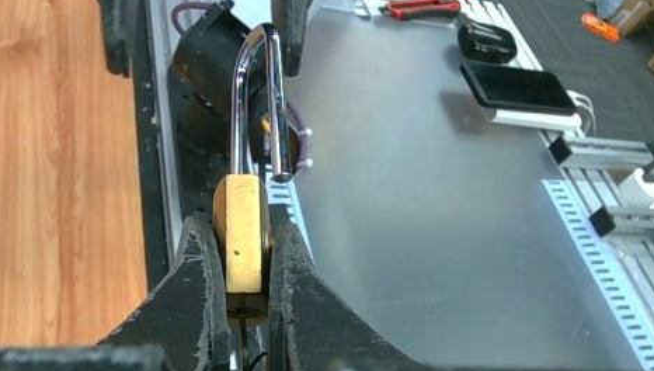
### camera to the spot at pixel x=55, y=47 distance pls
Approx. 23.4 inches

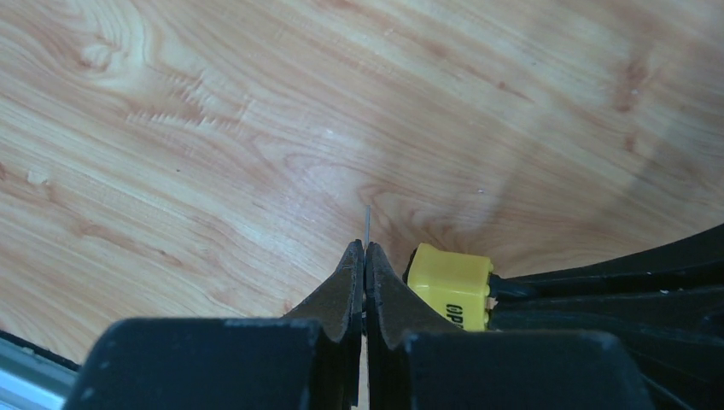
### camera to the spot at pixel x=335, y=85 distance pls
Approx. 7.6 inches

